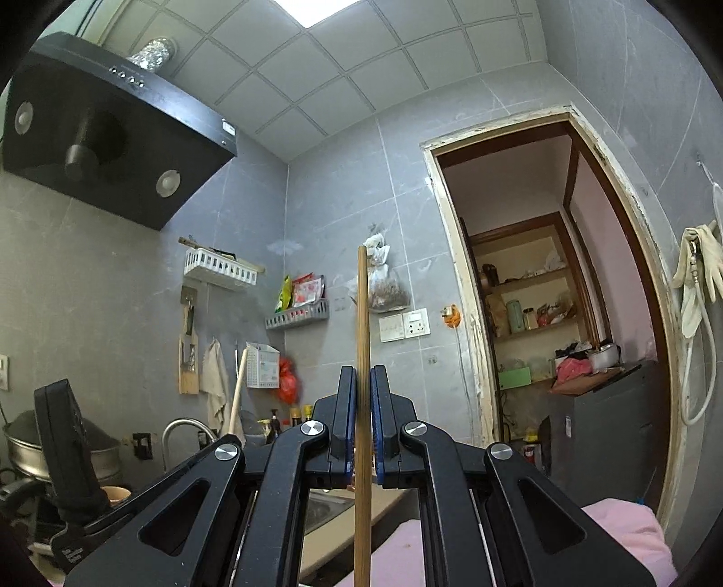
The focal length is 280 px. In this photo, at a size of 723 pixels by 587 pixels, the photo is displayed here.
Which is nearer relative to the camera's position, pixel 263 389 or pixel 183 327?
pixel 183 327

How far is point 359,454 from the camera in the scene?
0.105 meters

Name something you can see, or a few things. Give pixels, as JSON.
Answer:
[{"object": "darker brown chopstick", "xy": [362, 325]}]

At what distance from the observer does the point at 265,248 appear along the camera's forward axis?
47.22 inches

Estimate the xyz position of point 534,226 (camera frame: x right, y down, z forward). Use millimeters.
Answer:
(1395, -590, 1826)

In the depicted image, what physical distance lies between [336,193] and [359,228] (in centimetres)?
25.0

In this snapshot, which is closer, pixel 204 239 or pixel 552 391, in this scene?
pixel 204 239

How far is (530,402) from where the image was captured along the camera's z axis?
1.683 metres

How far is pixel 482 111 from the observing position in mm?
916

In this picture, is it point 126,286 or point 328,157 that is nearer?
point 126,286

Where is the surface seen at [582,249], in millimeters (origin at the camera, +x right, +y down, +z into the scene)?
(1616, -374, 1496)

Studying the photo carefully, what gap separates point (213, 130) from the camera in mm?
487

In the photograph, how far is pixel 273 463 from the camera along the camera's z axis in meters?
0.064

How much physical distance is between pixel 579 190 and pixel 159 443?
236.6 centimetres

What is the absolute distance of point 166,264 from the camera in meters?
0.749

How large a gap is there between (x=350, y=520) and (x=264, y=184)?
1427 mm

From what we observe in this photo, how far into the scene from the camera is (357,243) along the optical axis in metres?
1.086

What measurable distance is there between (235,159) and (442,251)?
3.388ft
